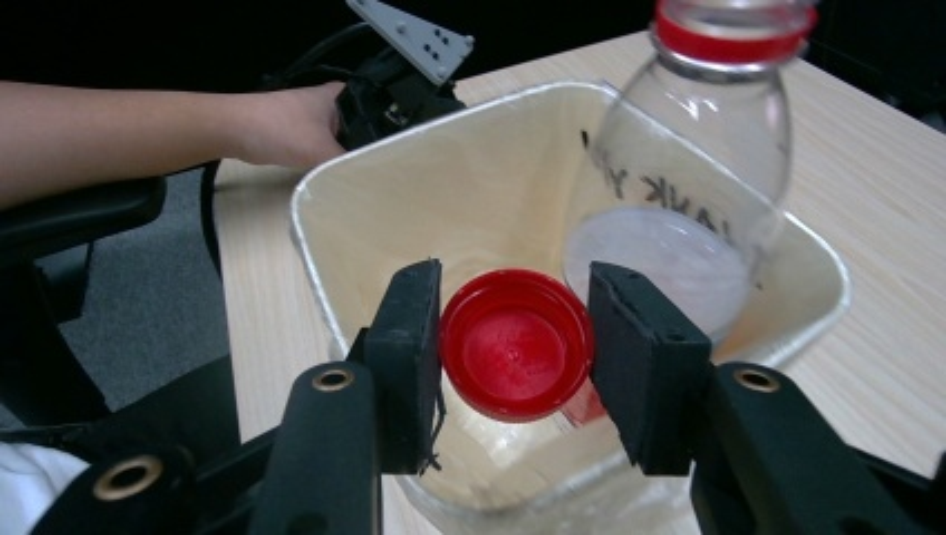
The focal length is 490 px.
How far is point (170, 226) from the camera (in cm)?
133.0
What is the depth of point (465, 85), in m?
0.511
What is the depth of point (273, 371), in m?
0.308
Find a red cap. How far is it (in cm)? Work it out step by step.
Pixel: (514, 360)
Opposite edges: (516, 270), (516, 422)
Size in the image = 422 - 270 = 152 px
True size ≈ 2.9 cm
Distance from the camera = focal length × true size / size in the image = 490 × 2.9 / 152 = 9.3 cm
